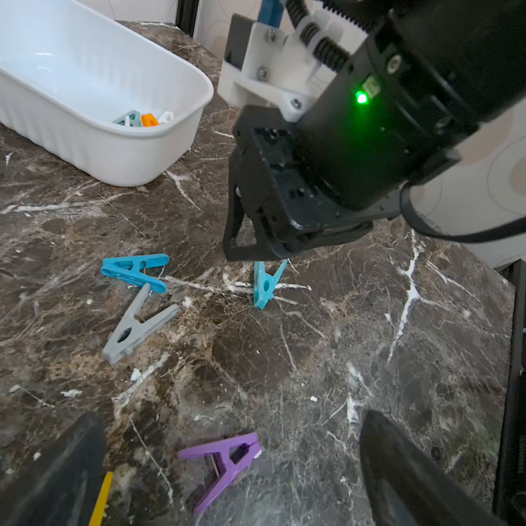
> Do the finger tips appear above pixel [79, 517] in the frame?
Yes
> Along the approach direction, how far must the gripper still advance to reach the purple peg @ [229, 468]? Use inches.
1.4 inches
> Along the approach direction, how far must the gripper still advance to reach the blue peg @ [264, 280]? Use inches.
6.0 inches
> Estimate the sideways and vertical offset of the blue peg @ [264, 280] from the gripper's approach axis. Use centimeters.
Right by 2.9 centimeters, then down by 3.8 centimeters
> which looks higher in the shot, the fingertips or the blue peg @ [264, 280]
The blue peg @ [264, 280]
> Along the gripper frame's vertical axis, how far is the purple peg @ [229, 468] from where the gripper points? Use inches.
Down by 3.2 inches
